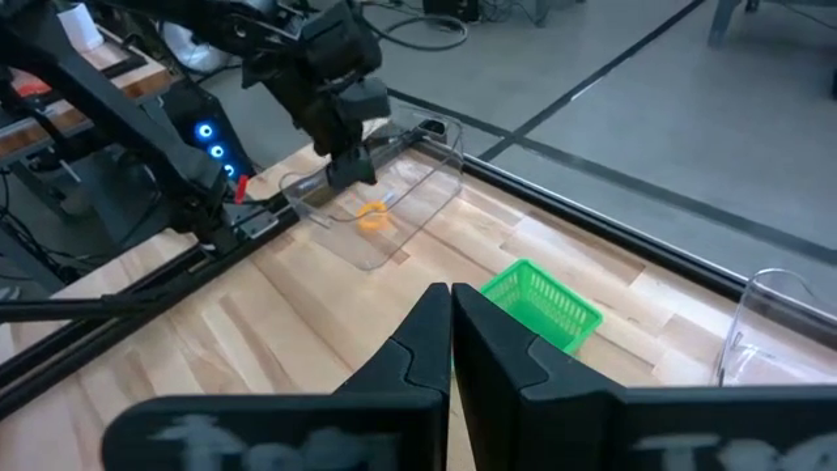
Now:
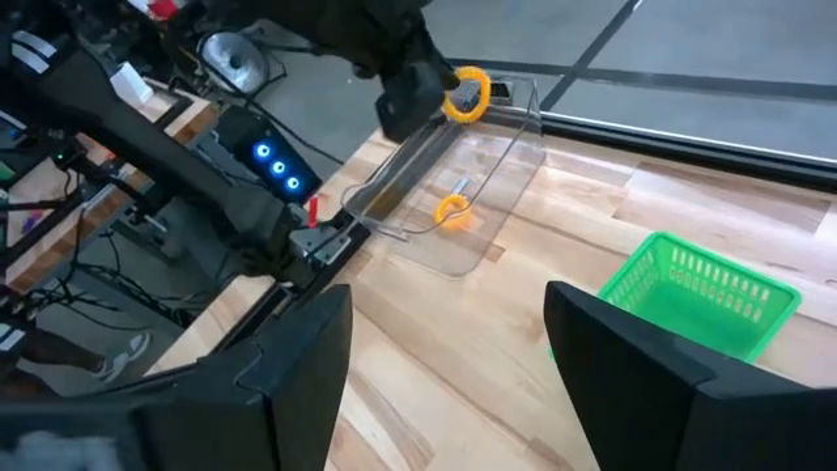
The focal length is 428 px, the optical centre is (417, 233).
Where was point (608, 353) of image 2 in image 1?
on the gripper
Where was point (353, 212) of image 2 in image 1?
[290, 197]
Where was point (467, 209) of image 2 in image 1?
[384, 213]
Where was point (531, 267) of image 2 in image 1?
[427, 273]
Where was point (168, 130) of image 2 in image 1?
[114, 81]
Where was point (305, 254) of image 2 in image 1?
[232, 223]
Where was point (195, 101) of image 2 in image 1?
[149, 62]
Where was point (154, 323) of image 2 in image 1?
[37, 276]
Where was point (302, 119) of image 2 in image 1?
[253, 112]
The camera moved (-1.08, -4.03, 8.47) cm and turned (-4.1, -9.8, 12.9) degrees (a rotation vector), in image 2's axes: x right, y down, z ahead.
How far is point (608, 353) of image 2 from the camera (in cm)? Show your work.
Match in image 1: it moves with the camera, so can't triangulate
Depth ~ 7.8 cm
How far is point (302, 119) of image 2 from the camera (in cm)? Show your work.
Match in image 1: (253, 112)
Lens distortion: small
Corrected for the turn = (253, 112) rotated by (4.1, 9.8, -12.9) degrees = (305, 117)
Parallax in x = 305 - 302 = 3 px, too small to triangulate
Depth ~ 306.5 cm
